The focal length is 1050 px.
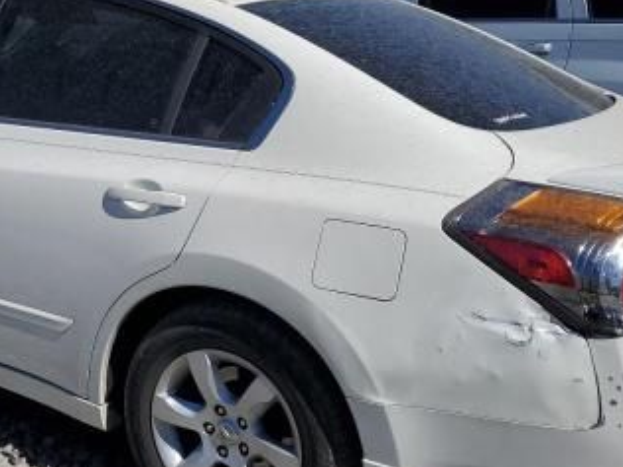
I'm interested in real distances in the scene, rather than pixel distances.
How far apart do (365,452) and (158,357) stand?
0.64 metres

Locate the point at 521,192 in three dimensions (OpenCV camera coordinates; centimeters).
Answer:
(48, -9, 246)

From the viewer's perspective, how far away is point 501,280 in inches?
93.7

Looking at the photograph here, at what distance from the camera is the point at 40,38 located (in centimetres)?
328

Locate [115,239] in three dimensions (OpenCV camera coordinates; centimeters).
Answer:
(-54, 2, 286)

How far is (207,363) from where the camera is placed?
2.78 metres

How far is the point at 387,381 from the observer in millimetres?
2497

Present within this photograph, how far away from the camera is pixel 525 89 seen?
318 cm

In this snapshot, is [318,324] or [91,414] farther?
[91,414]

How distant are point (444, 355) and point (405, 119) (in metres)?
0.61

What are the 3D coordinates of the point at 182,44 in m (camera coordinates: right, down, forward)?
(-0.37, -0.54, 3.00)

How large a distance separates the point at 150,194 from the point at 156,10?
0.61 metres

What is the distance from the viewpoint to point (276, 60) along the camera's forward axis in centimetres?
283

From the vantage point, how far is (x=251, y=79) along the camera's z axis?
2.86 metres

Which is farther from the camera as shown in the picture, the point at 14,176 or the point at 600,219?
the point at 14,176

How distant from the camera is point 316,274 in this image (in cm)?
255

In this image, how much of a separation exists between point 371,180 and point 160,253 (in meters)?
0.61

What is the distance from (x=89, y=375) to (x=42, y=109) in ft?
2.73

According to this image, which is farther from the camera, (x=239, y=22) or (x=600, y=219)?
(x=239, y=22)

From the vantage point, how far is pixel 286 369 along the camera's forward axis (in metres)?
2.63

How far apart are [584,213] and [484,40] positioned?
1.35 meters
